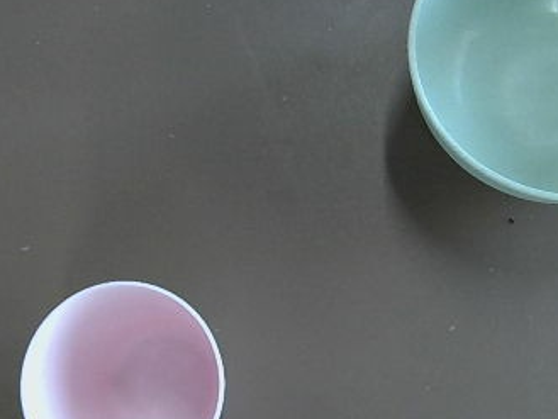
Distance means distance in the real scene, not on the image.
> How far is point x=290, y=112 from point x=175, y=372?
roughly 13.8 centimeters
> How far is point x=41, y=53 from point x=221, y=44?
roughly 9.3 centimeters
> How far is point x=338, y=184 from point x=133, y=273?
roughly 10.9 centimeters
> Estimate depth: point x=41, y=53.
roughly 40.5 centimeters
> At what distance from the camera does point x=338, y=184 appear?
roughly 38.2 centimeters
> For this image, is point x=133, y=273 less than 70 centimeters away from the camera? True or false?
true
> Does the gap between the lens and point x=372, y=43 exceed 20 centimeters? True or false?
true
